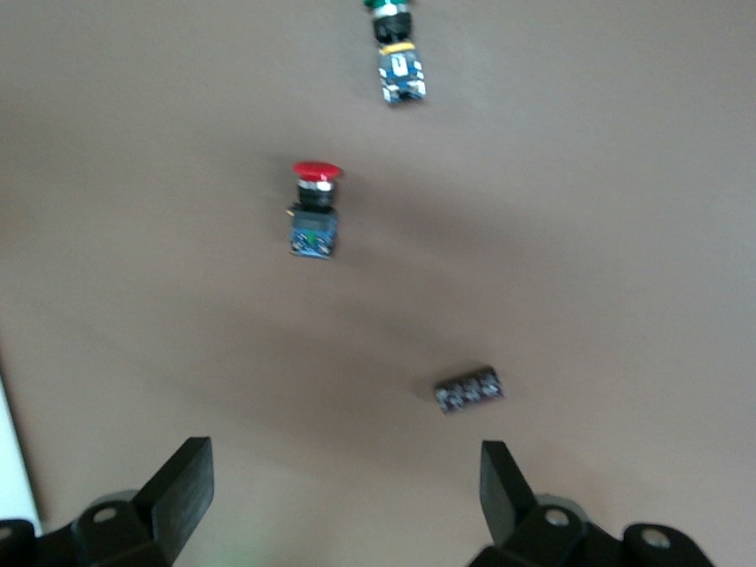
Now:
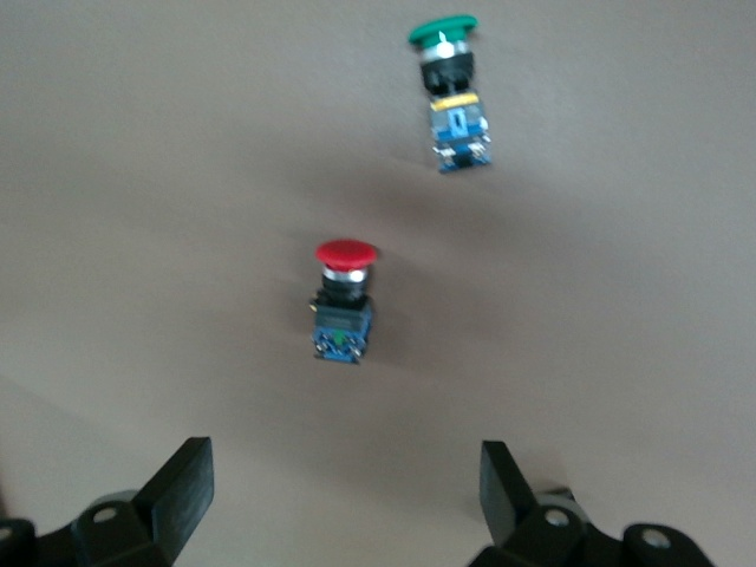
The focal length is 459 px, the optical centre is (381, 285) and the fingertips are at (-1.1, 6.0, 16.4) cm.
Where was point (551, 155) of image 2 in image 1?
[470, 93]
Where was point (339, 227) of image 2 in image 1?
[309, 151]
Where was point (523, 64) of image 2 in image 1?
[448, 25]
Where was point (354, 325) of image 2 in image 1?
[323, 226]
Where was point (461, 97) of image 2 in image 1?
[401, 44]
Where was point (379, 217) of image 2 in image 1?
[341, 143]
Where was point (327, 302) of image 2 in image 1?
[301, 208]
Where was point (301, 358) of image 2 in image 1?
[280, 261]
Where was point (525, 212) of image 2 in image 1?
[452, 137]
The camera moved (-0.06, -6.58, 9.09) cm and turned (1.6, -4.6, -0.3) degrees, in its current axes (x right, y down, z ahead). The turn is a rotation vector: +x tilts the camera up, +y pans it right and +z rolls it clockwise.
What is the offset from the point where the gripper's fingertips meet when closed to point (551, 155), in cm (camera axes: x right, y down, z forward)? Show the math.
In image 1: (470, 93)
Lens distortion: small
Corrected for the turn = (470, 93) rotated by (-1.6, 4.6, 0.3) degrees = (509, 105)
Disparity in y = 105 - 155 = -50 px
Pixels from centre = 105 - 285 = -180 px
Depth = (focal length × move down - pixels from centre × move ahead) / disparity = (459 × (-6.58) - (-180) × 9.09) / (-50) = (-3020.22 - (-1636.2)) / (-50) = -1384.02 / (-50) = 27.7 cm
Right of the camera = (x - centre x) × depth / focal length = (551 - 381) × 27.7 / 459 = 10.3 cm
Down from the camera = (y - centre y) × depth / focal length = (155 - 285) × 27.7 / 459 = -7.8 cm
Offset = (right, down, depth) - fingertips = (10.3, -7.8, 27.7) - (-1.1, 6.0, 16.4) = (11.4, -13.8, 11.3) cm
Between the fingers? no
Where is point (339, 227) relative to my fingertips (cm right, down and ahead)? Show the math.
In image 1: (309, 151)
Lens distortion: small
Corrected for the turn = (309, 151) rotated by (-1.6, 4.6, 0.3) degrees = (347, 166)
Disparity in y = 166 - 227 = -61 px
Pixels from centre = 166 - 285 = -119 px
Depth = (focal length × move down - pixels from centre × move ahead) / disparity = (459 × (-6.58) - (-119) × 9.09) / (-61) = (-3020.22 - (-1081.71)) / (-61) = -1938.51 / (-61) = 31.8 cm
Right of the camera = (x - centre x) × depth / focal length = (339 - 381) × 31.8 / 459 = -2.9 cm
Down from the camera = (y - centre y) × depth / focal length = (227 - 285) × 31.8 / 459 = -4.0 cm
Offset = (right, down, depth) - fingertips = (-2.9, -4.0, 31.8) - (-1.1, 6.0, 16.4) = (-1.8, -10.0, 15.4) cm
Between the fingers? no
